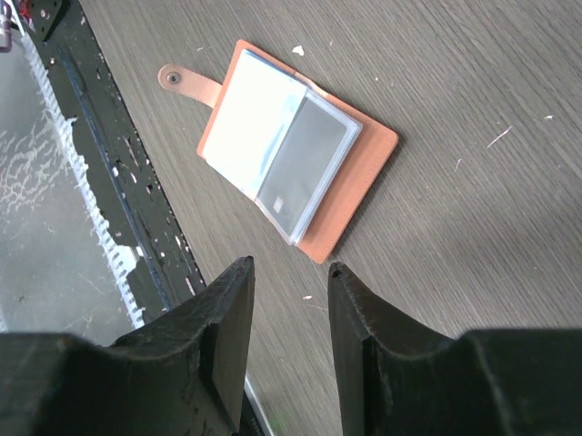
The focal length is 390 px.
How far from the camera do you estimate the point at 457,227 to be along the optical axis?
23.5cm

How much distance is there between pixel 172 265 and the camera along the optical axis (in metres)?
0.39

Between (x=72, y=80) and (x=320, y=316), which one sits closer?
(x=320, y=316)

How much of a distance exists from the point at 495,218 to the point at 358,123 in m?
0.10

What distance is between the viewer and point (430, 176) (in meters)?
0.24

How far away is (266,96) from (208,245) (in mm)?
144

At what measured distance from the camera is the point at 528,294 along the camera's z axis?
21.5 cm

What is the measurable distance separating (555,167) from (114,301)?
43.7 cm

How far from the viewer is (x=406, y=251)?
25.4cm

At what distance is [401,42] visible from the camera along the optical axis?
0.25m

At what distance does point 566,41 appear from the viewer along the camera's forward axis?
0.20 metres

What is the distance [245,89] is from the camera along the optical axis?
0.31 metres

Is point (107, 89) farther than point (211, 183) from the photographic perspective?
Yes

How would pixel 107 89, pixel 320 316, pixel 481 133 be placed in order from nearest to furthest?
pixel 481 133, pixel 320 316, pixel 107 89

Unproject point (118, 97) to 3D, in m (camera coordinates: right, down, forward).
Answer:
(-0.183, -0.128, 0.421)

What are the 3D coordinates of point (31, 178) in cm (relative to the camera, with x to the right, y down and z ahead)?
(-35.7, -5.4, 54.3)

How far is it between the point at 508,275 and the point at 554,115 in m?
0.09

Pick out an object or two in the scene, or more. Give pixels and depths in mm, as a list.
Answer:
- worktop [507,136]: 216 mm
- card holder [285,150]: 283 mm
